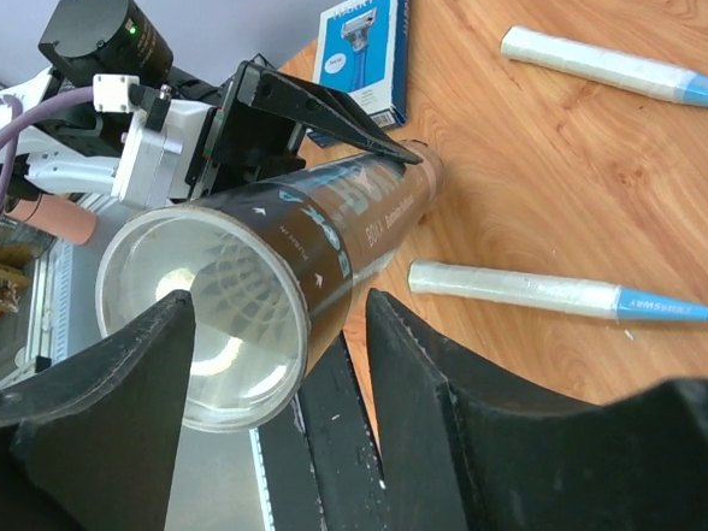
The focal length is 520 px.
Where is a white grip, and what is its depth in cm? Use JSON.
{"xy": [653, 78], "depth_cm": 38.9}
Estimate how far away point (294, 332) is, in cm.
14.7
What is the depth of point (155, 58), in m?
0.326
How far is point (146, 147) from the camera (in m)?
0.255
